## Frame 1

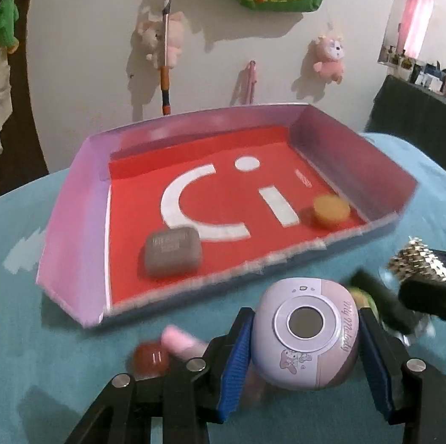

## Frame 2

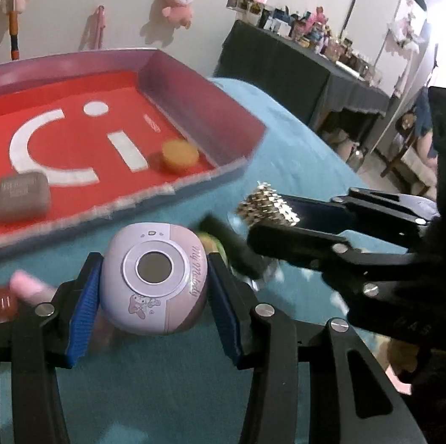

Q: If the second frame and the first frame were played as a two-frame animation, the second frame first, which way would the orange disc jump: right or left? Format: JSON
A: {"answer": "right"}
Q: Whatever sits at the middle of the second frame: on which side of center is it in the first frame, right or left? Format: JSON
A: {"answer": "right"}
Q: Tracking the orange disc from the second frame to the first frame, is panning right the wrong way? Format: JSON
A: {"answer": "no"}
